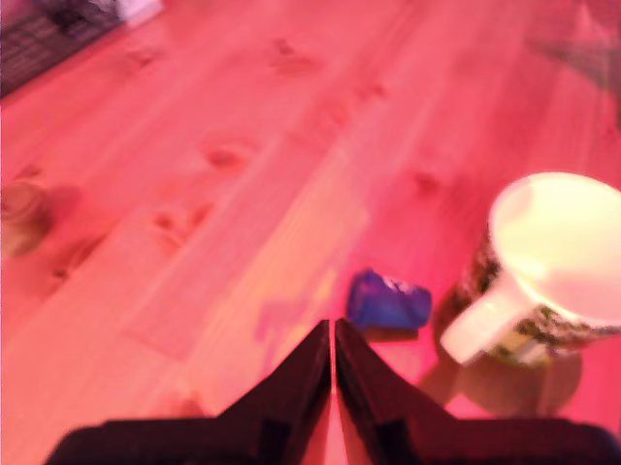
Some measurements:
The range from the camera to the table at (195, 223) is 29.8cm.
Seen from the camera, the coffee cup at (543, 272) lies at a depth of 26.1cm.
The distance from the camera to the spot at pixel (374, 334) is 25.8cm.
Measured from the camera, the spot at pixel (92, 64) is 38.6cm away.
